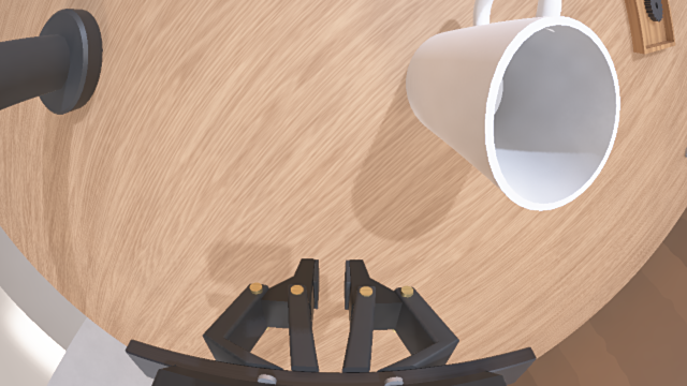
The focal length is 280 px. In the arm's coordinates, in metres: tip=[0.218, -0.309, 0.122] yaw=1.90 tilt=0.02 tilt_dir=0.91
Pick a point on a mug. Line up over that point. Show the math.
Mug: at (532, 105)
Going straight down, the gripper lands at: (332, 186)
Gap right in the picture ≈ 0.116 m
Gap up in the picture ≈ 0.076 m
Picture right, in the arm's axes = (cos(yaw), sin(yaw)) = (cos(1.90), sin(1.90)) = (-0.323, 0.946)
Picture up, in the arm's axes = (-sin(yaw), cos(yaw)) = (-0.946, -0.323)
Move = gap right · picture right + gap up · picture up = 0.116 · (-0.323, 0.946) + 0.076 · (-0.946, -0.323) = (-0.109, 0.085) m
Goal = tip + move = (0.218, -0.309) + (-0.109, 0.085) = (0.109, -0.224) m
Distance to move = √((-0.109)² + 0.085²) = 0.138 m
Lined up to begin with (within 0.02 m)? 0.138 ≥ 0.02, so no
